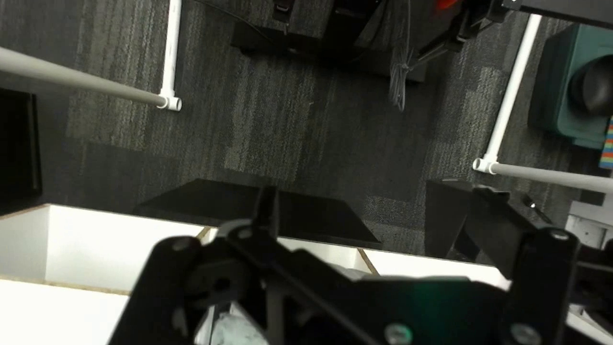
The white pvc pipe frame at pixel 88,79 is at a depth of 69.9 cm.
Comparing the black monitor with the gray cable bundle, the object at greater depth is the black monitor.
